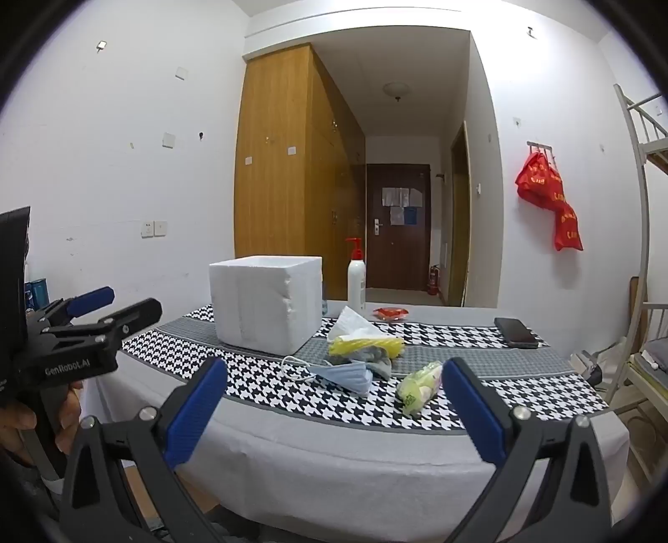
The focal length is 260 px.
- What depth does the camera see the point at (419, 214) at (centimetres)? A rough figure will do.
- 376 cm
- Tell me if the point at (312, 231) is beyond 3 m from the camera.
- nope
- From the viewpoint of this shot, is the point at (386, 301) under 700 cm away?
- yep
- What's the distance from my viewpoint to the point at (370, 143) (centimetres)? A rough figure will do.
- 373 cm
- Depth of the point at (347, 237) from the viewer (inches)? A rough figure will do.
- 112 in
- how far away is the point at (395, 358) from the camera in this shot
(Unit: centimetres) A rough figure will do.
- 43 cm
